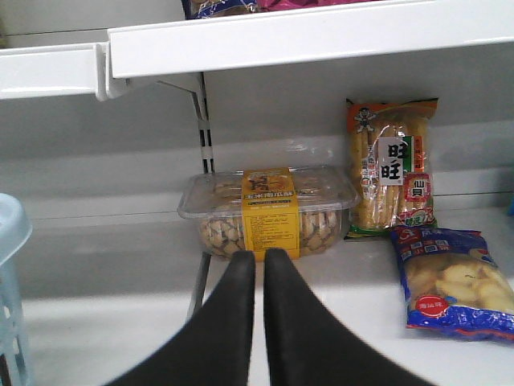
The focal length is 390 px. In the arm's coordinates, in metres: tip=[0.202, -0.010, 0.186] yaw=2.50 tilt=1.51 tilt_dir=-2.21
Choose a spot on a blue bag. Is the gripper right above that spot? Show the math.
Blue bag: at (454, 277)
Spot straight below the gripper: (258, 280)
Error right in the picture ≈ 0.199 m
Error up in the picture ≈ 0.245 m
Picture right, in the arm's axes = (cos(yaw), sin(yaw)) = (cos(2.50), sin(2.50)) = (-0.801, 0.598)
Picture up, in the arm's axes = (-sin(yaw), cos(yaw)) = (-0.598, -0.801)
Move = error right * picture right + error up * picture up = 0.199 * (-0.801, 0.598) + 0.245 * (-0.598, -0.801) = (-0.306, -0.077) m
New position = tip + move = (0.202, -0.010) + (-0.306, -0.077) = (-0.104, -0.087) m
Length of the move = sqrt((-0.306)^2 + (-0.077)^2) = 0.316 m
Lined up (within 0.02 m)? 0.316 >= 0.02, so no
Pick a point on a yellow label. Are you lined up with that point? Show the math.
Yellow label: at (269, 211)
Spot straight below the gripper: (258, 280)
Error right in the picture ≈ 0.008 m
Error up in the picture ≈ 0.342 m
Picture right, in the arm's axes = (cos(yaw), sin(yaw)) = (cos(2.50), sin(2.50)) = (-0.801, 0.598)
Picture up, in the arm's axes = (-sin(yaw), cos(yaw)) = (-0.598, -0.801)
Move = error right * picture right + error up * picture up = 0.008 * (-0.801, 0.598) + 0.342 * (-0.598, -0.801) = (-0.211, -0.269) m
New position = tip + move = (0.202, -0.010) + (-0.211, -0.269) = (-0.009, -0.279) m
Length of the move = sqrt((-0.211)^2 + (-0.269)^2) = 0.342 m
Lined up (within 0.02 m)? 0.342 >= 0.02, so no
